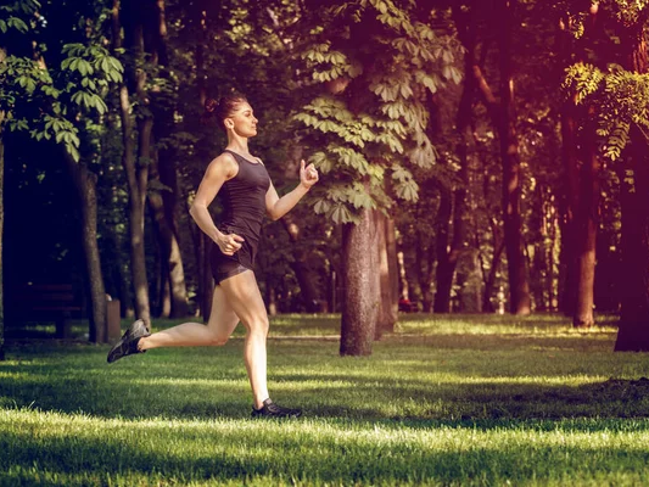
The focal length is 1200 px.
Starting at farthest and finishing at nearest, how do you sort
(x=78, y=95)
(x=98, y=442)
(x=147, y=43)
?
(x=147, y=43) → (x=78, y=95) → (x=98, y=442)

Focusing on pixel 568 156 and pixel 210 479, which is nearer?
pixel 210 479

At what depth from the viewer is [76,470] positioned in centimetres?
684

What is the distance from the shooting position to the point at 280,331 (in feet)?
93.3

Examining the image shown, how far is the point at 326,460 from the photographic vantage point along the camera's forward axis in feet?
22.9

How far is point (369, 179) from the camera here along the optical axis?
1782cm

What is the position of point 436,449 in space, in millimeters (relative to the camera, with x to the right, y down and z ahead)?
(689, 1269, 7339)

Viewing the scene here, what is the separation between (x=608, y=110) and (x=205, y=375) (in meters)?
6.10

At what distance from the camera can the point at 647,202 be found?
13688 millimetres

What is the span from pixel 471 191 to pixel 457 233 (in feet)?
16.1

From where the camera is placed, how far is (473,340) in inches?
954

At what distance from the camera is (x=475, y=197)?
49.5m

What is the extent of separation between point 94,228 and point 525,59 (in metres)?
16.1

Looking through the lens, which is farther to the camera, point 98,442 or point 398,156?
point 398,156

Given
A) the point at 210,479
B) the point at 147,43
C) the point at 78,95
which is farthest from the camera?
the point at 147,43

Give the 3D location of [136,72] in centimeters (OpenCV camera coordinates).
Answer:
(-376, -343, 2403)

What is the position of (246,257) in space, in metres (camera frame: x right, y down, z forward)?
(-0.61, 0.11, 9.41)

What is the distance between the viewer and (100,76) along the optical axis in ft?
57.1

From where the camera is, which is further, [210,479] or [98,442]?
[98,442]

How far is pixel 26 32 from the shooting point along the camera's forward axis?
17.4 metres

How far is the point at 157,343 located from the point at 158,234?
2736cm

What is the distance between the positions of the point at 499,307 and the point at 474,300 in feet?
26.8

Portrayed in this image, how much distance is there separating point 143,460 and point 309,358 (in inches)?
449
